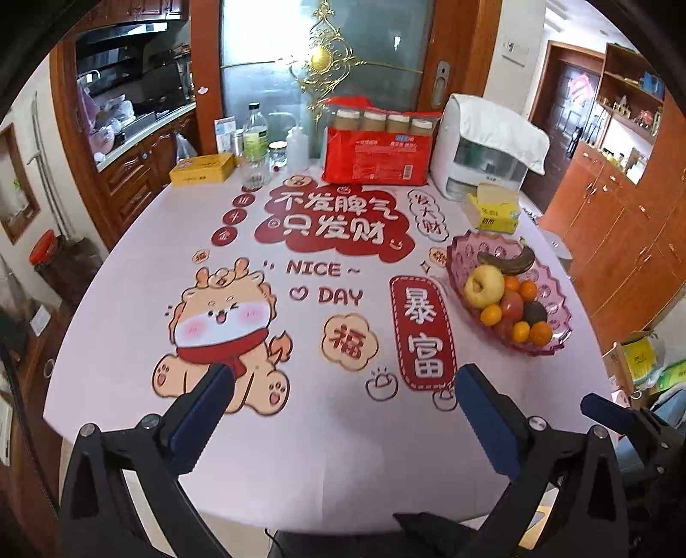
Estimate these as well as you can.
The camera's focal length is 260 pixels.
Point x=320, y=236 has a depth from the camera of fifty-one centimetres.
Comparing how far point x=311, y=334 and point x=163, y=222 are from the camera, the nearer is point x=311, y=334.
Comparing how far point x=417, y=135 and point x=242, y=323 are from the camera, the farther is point x=417, y=135.
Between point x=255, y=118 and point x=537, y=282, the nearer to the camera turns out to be point x=537, y=282.
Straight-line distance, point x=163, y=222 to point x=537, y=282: eighty-four centimetres.
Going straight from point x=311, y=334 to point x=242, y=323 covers eleven centimetres.
